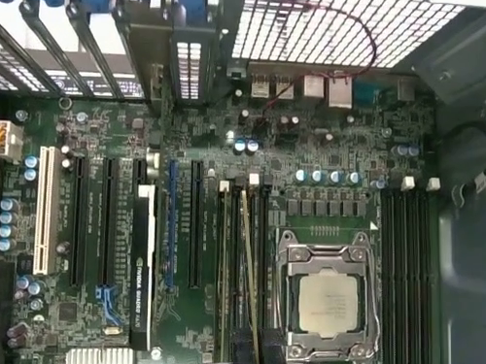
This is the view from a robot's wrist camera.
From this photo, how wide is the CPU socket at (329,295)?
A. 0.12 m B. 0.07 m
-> B
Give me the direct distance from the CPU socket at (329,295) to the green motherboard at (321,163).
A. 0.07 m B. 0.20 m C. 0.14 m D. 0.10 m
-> D
